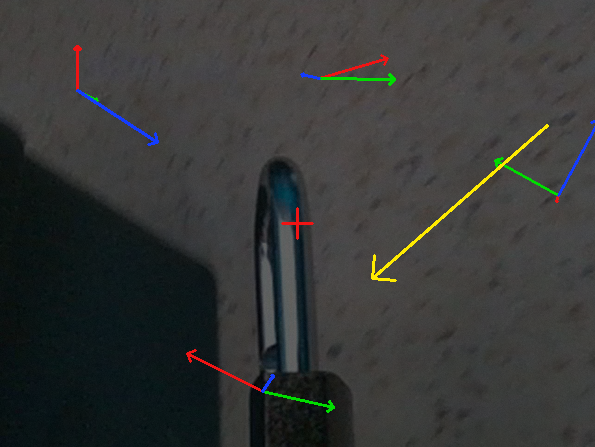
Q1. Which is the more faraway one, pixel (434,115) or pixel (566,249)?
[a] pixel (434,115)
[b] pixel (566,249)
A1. [a]

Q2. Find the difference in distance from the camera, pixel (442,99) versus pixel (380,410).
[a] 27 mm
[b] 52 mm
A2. [a]

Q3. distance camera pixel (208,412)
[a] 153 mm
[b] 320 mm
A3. [a]

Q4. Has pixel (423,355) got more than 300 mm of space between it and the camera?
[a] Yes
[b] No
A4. [b]

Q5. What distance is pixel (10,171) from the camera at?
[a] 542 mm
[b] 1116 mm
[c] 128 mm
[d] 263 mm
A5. [c]

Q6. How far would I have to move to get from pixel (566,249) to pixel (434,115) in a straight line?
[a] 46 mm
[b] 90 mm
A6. [a]

